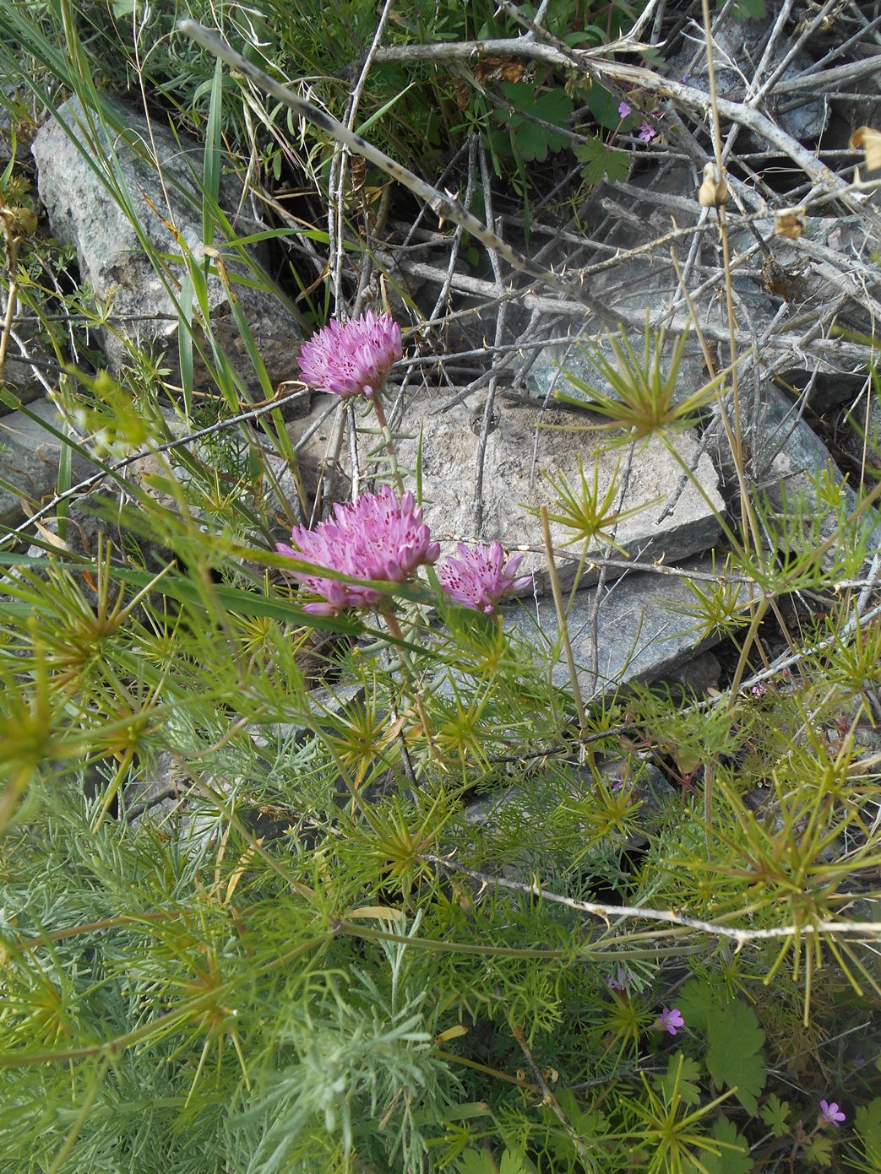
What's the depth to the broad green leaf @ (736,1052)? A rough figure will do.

14 inches

